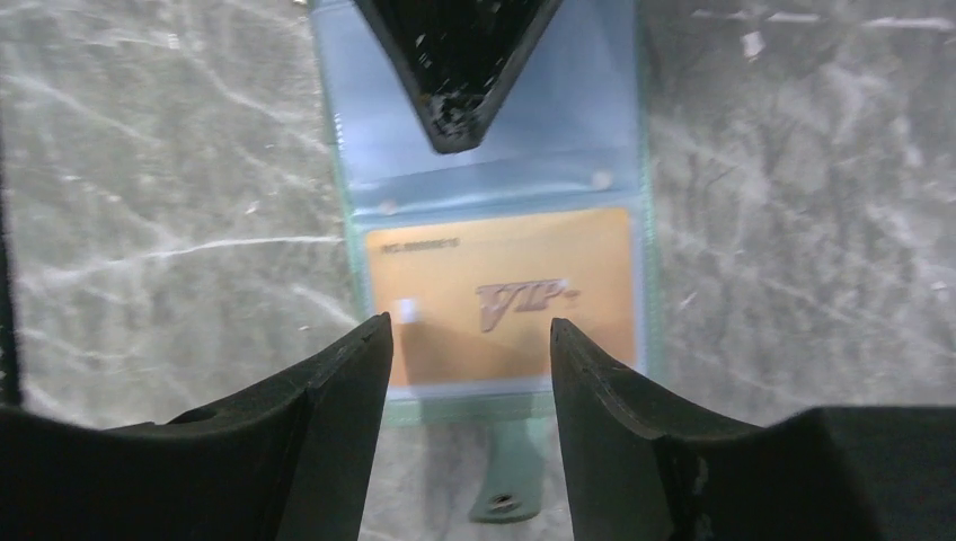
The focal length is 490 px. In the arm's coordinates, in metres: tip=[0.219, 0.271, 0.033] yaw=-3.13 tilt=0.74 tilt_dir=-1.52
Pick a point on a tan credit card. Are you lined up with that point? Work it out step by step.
Tan credit card: at (476, 281)
Going straight down, the gripper lands at: (473, 312)
Gap right in the image ≈ 0.001 m
Gap up in the image ≈ 0.011 m
Image right, in the arm's axes = (cos(yaw), sin(yaw)) = (cos(-3.13), sin(-3.13)) = (-1.000, -0.012)
Image up, in the arm's axes = (-sin(yaw), cos(yaw)) = (0.012, -1.000)
Move = gap right × image right + gap up × image up = 0.001 × (-1.000, -0.012) + 0.011 × (0.012, -1.000) = (-0.001, -0.011) m
Goal = tip + move = (0.219, 0.271) + (-0.001, -0.011) = (0.218, 0.260) m
Distance to move = √((-0.001)² + (-0.011)²) = 0.011 m
Lined up (within 0.02 m)? 0.011 < 0.02, so yes
